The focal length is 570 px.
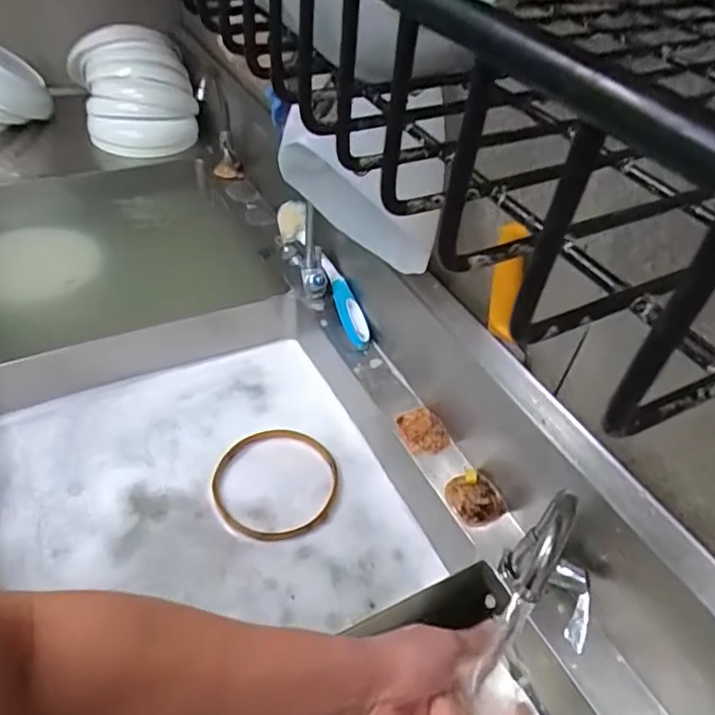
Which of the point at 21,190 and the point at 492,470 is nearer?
the point at 492,470

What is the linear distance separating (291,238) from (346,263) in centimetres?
10.1

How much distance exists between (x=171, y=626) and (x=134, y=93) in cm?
127.3

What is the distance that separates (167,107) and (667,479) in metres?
1.296

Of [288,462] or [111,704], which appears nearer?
[111,704]

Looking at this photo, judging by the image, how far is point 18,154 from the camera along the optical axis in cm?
131.2

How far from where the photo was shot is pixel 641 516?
0.505m

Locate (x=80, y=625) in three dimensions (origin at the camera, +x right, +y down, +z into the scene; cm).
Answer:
(-16.2, 15.7, 33.2)

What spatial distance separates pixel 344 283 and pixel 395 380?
0.183 meters

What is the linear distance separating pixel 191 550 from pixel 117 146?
0.993 meters

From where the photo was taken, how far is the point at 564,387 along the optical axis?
0.584 metres

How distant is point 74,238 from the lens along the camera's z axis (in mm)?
1174

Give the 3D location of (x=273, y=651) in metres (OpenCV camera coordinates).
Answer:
(-0.058, 0.203, 0.391)

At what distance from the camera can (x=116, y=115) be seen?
127.6 cm

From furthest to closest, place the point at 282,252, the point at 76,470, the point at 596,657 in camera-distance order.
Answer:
the point at 282,252
the point at 76,470
the point at 596,657

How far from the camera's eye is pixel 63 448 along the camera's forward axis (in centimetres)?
80.1

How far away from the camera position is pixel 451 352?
0.815 m

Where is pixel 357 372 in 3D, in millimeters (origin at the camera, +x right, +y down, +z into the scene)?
(-1, 22, 823)

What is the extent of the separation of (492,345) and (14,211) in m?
1.180

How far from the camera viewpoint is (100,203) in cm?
126.2

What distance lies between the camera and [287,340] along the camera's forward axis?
100.0 centimetres

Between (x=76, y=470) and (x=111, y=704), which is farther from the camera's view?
(x=76, y=470)

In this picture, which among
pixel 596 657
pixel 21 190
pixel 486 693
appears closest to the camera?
pixel 486 693
